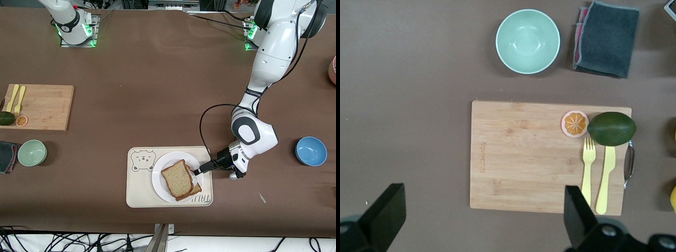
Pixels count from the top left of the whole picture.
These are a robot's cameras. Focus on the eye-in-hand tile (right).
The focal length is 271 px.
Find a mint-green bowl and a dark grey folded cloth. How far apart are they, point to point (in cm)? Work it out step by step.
Mint-green bowl: at (527, 41), depth ~ 54.8 cm
Dark grey folded cloth: at (605, 38), depth ~ 53.5 cm
Difference in the image plane ~ 15.4 cm
Depth difference = 54.8 - 53.5 = 1.3 cm
Total distance = sqrt(difference in the image plane**2 + depth difference**2) = sqrt(15.4**2 + 1.3**2) = 15.5 cm
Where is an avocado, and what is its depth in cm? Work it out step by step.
Location: (611, 128)
Edge pixels: (587, 129), (636, 129)
Span in pixels = 636 - 587 = 49 px
Physical span ~ 8.8 cm
Depth = focal length * physical span / span in pixels = 271 * 8.8 / 49 = 48.7 cm
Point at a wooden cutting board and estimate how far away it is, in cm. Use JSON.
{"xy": [549, 156], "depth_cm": 57.1}
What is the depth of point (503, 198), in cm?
58.7
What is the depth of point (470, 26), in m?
0.56
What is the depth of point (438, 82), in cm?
57.7
